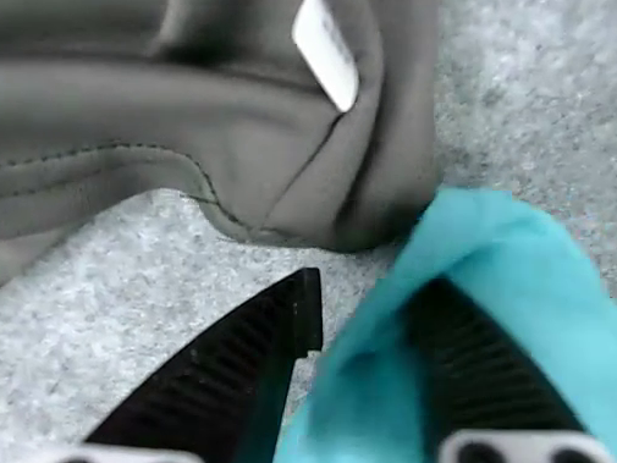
**In the real world, how long is the white label located at (325, 40)? No need to be exact.**
2 centimeters

**For the log: distance between the grey shirt located at (148, 67) and the white label located at (325, 40)? No need to be exact.**
3 centimeters

**what depth is the white label located at (325, 40) at
No need to be exact.**
8 centimeters

